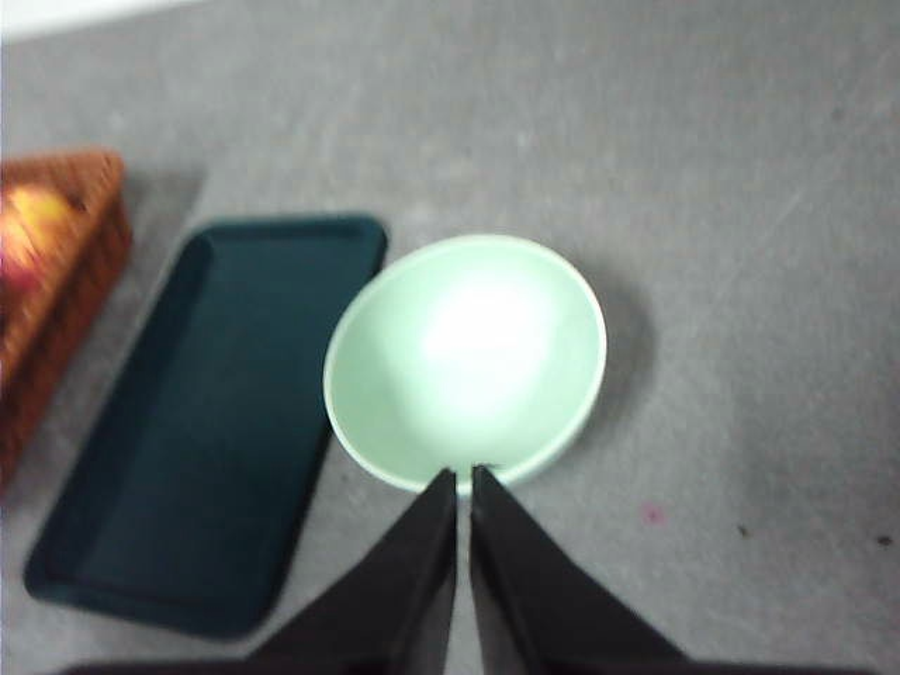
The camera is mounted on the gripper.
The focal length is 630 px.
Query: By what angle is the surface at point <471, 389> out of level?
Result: 2°.
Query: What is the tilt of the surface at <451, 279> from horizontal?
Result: 64°.
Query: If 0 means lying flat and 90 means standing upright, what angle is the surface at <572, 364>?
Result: 57°.
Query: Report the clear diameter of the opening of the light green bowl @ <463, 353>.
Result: 5.1 inches.
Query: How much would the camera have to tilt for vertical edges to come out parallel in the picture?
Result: 55°.
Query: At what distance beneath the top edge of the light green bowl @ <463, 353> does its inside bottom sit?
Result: 2.1 inches.
